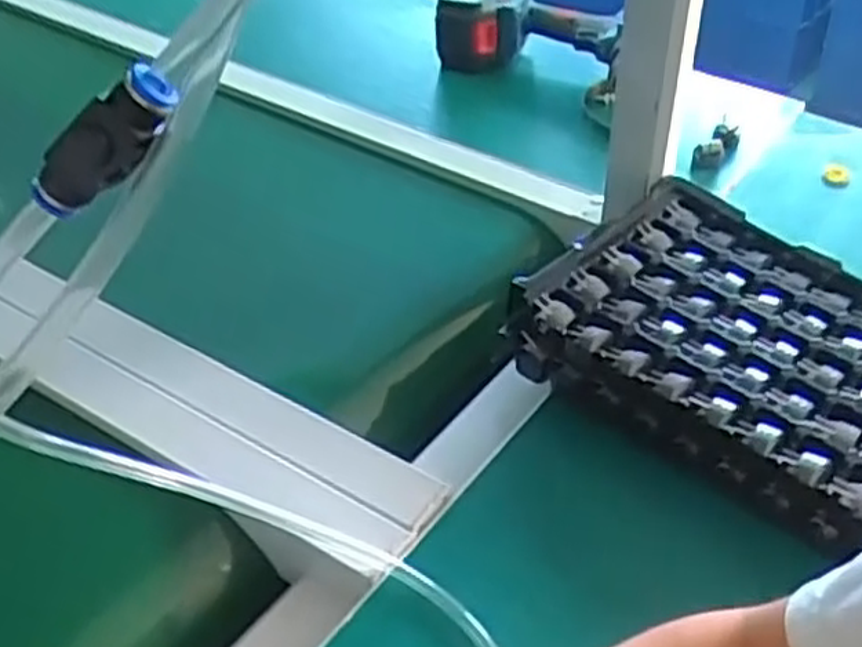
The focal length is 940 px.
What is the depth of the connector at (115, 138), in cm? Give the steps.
Endpoints: (163, 77), (45, 211)
Actual size ≈ 4.8 cm
Size in the image = √((163 - 45)² + (211 - 77)²) = 179 px
Distance = focal length × actual size / size in the image = 940 × 4.8 / 179 = 25.2 cm
